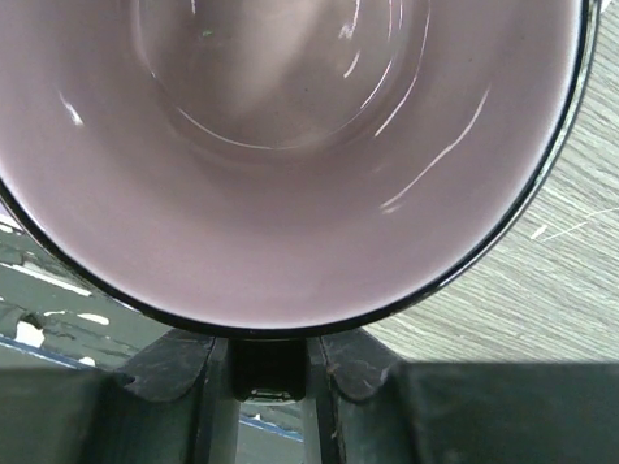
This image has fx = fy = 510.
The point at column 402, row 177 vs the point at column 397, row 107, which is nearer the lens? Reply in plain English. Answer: That would be the point at column 402, row 177.
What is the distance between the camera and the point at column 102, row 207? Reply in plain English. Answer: Approximately 9.7 centimeters.
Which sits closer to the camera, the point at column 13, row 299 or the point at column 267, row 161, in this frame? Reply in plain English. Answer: The point at column 267, row 161, it seems.
